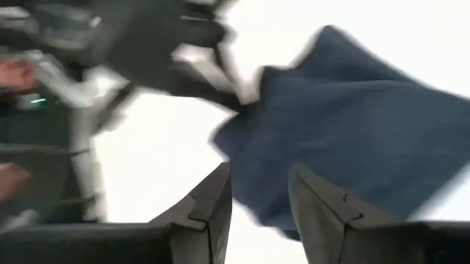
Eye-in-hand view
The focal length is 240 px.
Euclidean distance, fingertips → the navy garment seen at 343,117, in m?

0.131

